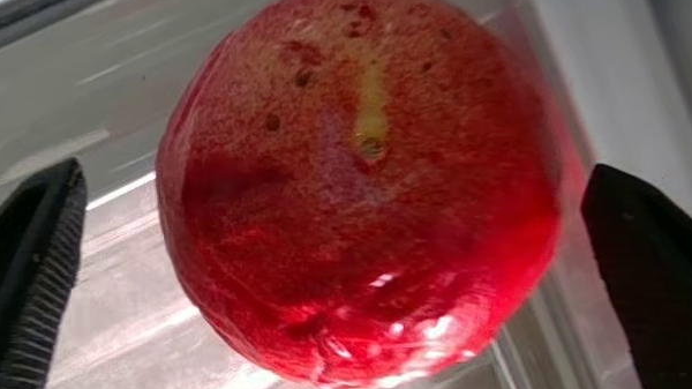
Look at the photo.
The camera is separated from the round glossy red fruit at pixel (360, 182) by 114 mm.
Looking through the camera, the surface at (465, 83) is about 120 mm away.
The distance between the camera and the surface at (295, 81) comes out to 118 mm.
